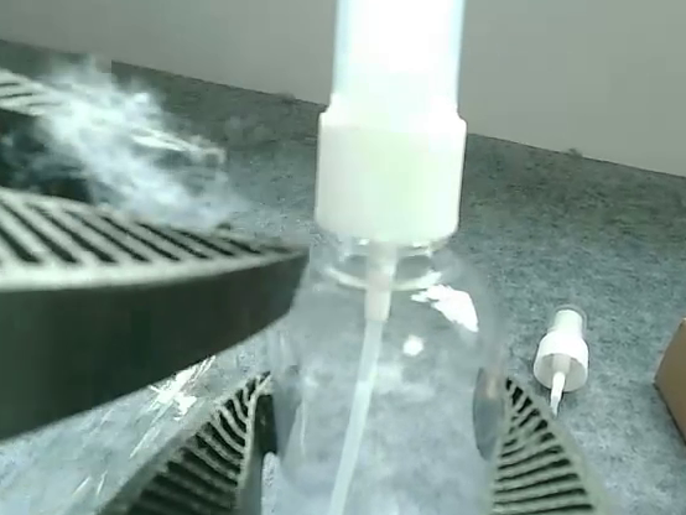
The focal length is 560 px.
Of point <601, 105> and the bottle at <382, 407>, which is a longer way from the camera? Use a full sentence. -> From the camera's viewpoint, the farther of point <601, 105> and the bottle at <382, 407> is point <601, 105>.
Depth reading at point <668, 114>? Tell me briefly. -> The distance between the lens and point <668, 114> is 39.0 centimeters.
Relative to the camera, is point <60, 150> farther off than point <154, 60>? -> No
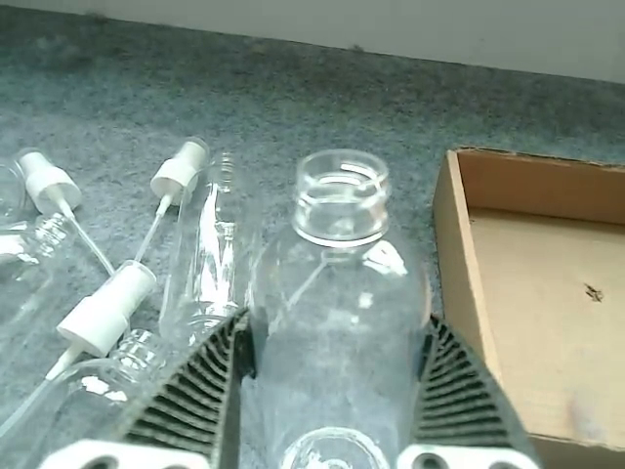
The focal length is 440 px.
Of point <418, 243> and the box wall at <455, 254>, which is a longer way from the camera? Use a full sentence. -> From the camera's viewpoint, the farther of point <418, 243> and the box wall at <455, 254> is point <418, 243>.
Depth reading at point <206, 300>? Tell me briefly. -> The distance between the lens and point <206, 300> is 21.8 centimeters.
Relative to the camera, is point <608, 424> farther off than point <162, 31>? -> No
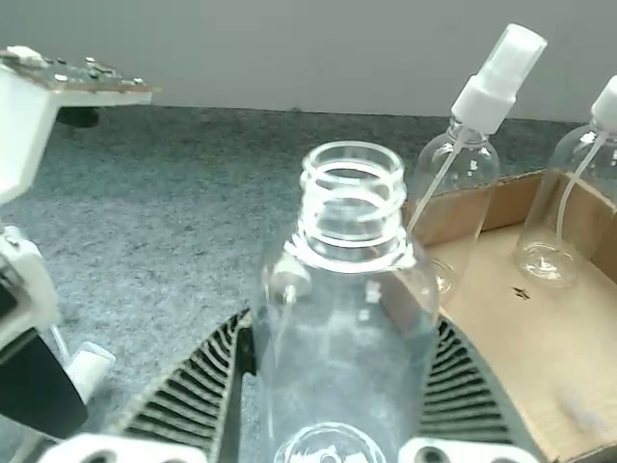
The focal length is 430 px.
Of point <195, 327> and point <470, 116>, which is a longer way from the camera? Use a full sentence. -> From the camera's viewpoint, the farther of point <195, 327> and point <470, 116> is point <195, 327>.
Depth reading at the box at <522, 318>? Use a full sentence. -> The distance between the lens and the box at <522, 318> is 25.6 centimeters.
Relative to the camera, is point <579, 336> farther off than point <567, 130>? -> No
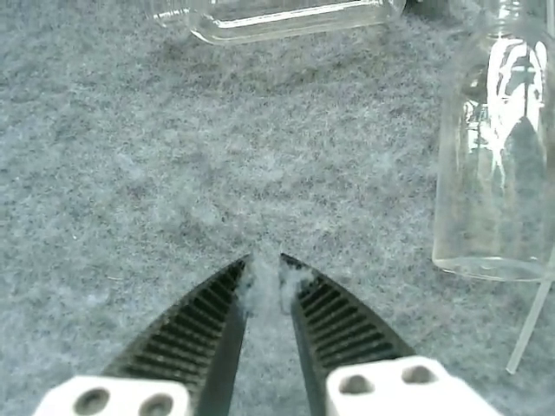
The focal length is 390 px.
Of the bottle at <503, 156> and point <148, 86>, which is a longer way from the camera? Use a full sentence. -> From the camera's viewpoint, the farther of the bottle at <503, 156> and point <148, 86> is point <148, 86>.
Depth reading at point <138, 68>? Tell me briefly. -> The distance between the lens and point <138, 68> is 18.9 centimeters.
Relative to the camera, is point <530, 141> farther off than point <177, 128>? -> No
